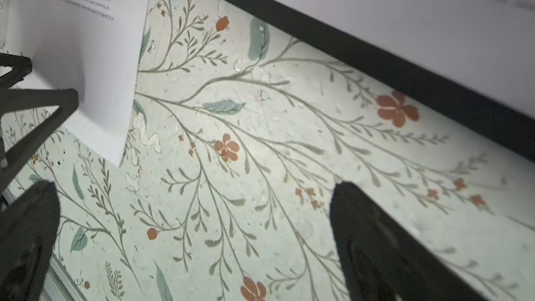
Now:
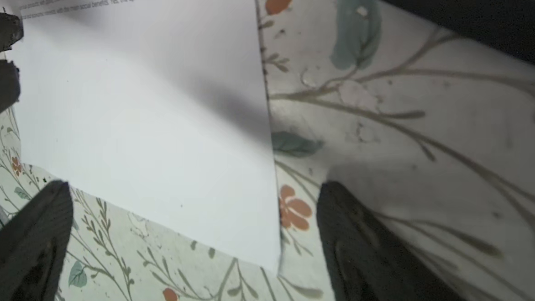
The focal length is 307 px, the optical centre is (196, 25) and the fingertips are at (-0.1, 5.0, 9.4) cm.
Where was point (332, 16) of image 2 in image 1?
[247, 32]
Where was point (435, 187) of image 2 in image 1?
[295, 121]
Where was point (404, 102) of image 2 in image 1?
[280, 76]
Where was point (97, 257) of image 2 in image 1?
[98, 219]
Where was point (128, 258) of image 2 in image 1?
[123, 212]
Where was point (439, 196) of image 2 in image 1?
[297, 126]
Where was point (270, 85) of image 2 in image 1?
[217, 72]
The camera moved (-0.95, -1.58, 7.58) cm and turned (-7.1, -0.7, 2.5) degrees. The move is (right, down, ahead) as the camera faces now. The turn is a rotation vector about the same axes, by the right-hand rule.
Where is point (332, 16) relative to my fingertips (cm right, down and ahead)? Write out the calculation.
Same point in image 1: (247, 32)
Lens distortion: small
Without the rotation = (247, 32) rotated by (7.1, 0.7, -2.5) degrees = (251, -9)
Parallax in x = 251 - 332 = -81 px
Pixels from centre = 251 - 196 = 55 px
Depth = (focal length * move right - pixels from centre * move ahead) / parallax = (307 * (-0.95) - 55 * 7.58) / (-81) = (-291.65 - 416.9) / (-81) = -708.55 / (-81) = 8.7 cm
Right of the camera = (x - centre x) * depth / focal length = (332 - 196) * 8.7 / 307 = 3.9 cm
Down from the camera = (y - centre y) * depth / focal length = (16 - 25) * 8.7 / 307 = -0.3 cm
Offset = (right, down, depth) - fingertips = (3.9, -0.3, 8.7) - (-0.1, 5.0, 9.4) = (4.0, -5.3, -0.7) cm
Between the fingers? no
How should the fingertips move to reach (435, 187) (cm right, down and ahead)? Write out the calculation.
Same point in image 1: (295, 121)
Lens distortion: small
Without the rotation = (295, 121) rotated by (7.1, 0.7, -2.5) degrees = (299, 77)
Parallax in x = 299 - 435 = -136 px
Pixels from centre = 299 - 196 = 103 px
Depth = (focal length * move right - pixels from centre * move ahead) / parallax = (307 * (-0.95) - 103 * 7.58) / (-136) = (-291.65 - 780.74) / (-136) = -1072.39 / (-136) = 7.9 cm
Right of the camera ~ 6.2 cm
Down from the camera ~ 3.9 cm
Offset = (right, down, depth) - fingertips = (6.2, 3.9, 7.9) - (-0.1, 5.0, 9.4) = (6.3, -1.1, -1.5) cm
Between the fingers? no
